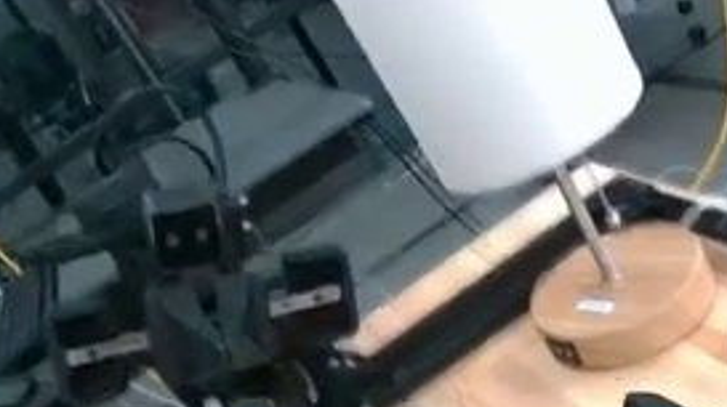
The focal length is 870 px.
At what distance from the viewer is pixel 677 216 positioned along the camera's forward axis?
0.716 meters

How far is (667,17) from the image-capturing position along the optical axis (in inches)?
145.46

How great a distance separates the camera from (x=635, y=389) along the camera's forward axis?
23.23 inches

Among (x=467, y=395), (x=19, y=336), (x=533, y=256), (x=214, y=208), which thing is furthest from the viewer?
(x=19, y=336)

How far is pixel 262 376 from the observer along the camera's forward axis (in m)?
0.701

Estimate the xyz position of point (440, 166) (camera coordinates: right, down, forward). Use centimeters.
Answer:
(5.4, -2.5, 59.6)

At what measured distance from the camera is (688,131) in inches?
114.23

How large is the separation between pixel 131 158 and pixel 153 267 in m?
0.091

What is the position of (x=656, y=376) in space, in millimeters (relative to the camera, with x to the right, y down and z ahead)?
(205, 121, 589)

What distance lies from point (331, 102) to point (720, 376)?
0.777 m

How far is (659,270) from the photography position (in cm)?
64.6

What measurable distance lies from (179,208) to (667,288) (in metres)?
0.352

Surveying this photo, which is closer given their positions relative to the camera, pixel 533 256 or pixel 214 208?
pixel 214 208

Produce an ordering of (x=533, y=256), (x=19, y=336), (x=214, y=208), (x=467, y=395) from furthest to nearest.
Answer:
1. (x=19, y=336)
2. (x=533, y=256)
3. (x=467, y=395)
4. (x=214, y=208)

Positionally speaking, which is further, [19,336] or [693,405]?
[19,336]

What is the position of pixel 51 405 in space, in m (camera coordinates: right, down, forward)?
(-0.376, 0.245, 1.023)

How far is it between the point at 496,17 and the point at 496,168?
0.097 m

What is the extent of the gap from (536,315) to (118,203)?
332 mm

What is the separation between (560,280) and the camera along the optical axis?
70.2cm

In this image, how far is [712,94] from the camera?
3.033 meters

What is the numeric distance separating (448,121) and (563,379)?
0.724ft

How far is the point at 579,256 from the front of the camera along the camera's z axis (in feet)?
2.363

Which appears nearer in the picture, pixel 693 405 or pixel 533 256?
pixel 693 405
